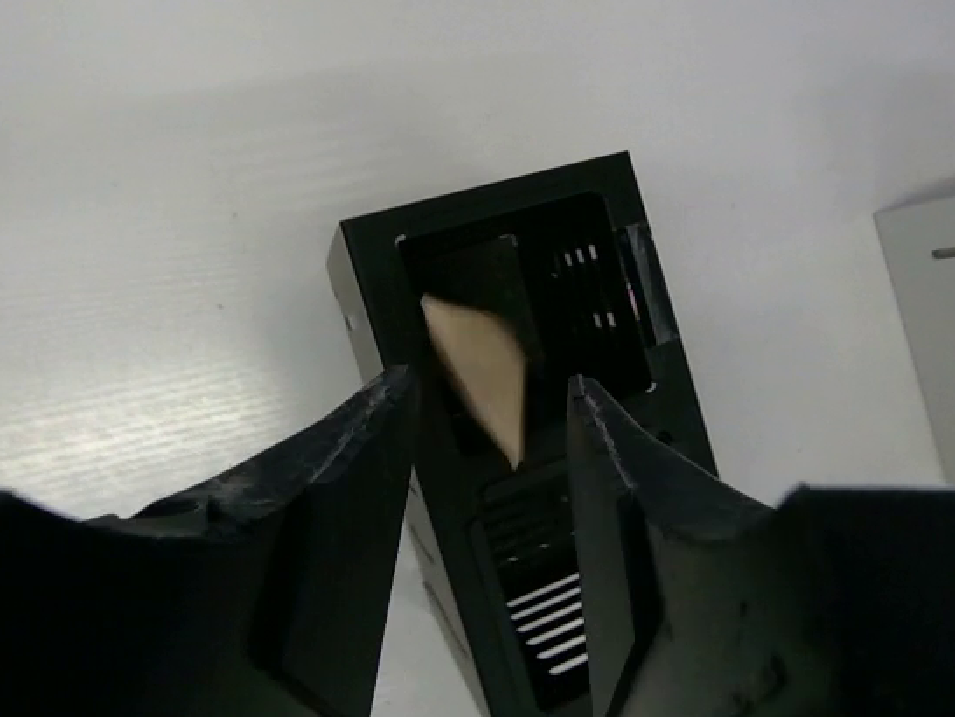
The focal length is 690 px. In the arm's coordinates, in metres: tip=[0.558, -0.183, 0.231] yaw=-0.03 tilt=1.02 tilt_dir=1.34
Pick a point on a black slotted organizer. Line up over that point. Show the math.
Black slotted organizer: pixel (548, 249)
Spot straight below the gripper: (378, 387)
Error right in the picture: about 0.048 m
Error up in the picture: about 0.050 m
Picture right, in the arm's axes = (cos(yaw), sin(yaw)) = (cos(-0.03), sin(-0.03)) = (1.000, -0.030)
Picture up, in the arm's axes = (-sin(yaw), cos(yaw)) = (0.030, 1.000)
Move = error right * picture right + error up * picture up = 0.048 * (1.000, -0.030) + 0.050 * (0.030, 1.000) = (0.050, 0.049) m
Goal = tip + move = (0.558, -0.183) + (0.050, 0.049) = (0.608, -0.134) m
Length of the move = sqrt(0.050^2 + 0.049^2) = 0.070 m
Lined up to begin with (within 0.02 m)? 0.070 >= 0.02, so no
